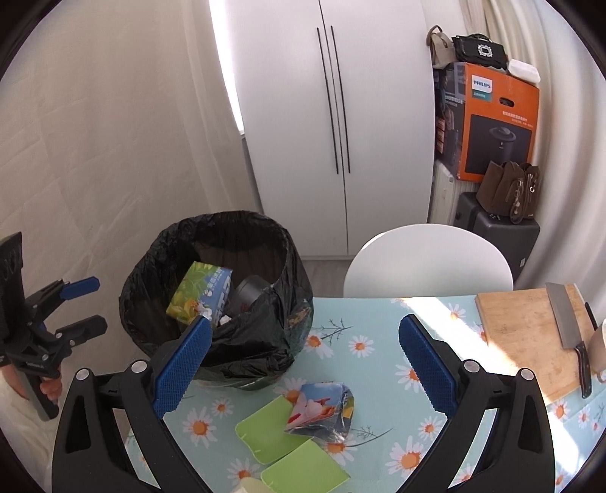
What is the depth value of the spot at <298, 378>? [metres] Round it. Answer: 0.31 m
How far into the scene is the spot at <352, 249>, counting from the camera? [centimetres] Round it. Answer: 150 cm
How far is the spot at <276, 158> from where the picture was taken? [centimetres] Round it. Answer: 119 cm
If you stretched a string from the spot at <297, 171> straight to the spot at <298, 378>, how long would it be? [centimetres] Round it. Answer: 110 cm
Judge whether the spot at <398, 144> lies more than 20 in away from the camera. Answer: yes
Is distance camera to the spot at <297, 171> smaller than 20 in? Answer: no
